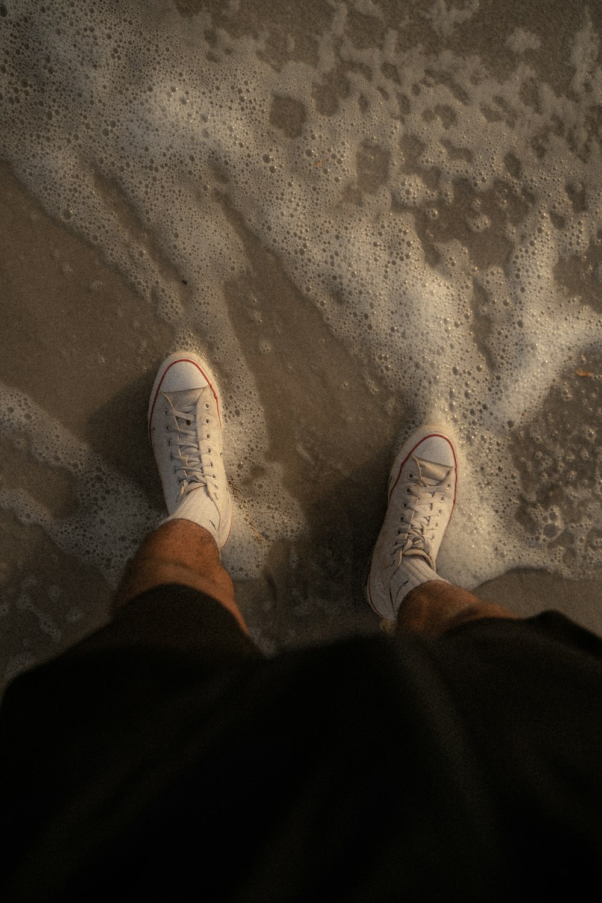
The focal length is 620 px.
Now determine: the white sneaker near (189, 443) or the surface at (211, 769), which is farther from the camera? The white sneaker near (189, 443)
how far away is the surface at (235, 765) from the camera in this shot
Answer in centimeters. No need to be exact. Roughly 48 cm
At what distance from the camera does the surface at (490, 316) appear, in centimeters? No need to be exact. Roughly 89 cm
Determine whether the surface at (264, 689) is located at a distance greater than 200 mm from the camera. Yep
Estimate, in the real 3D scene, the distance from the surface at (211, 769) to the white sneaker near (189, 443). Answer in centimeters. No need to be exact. Roughly 44 cm
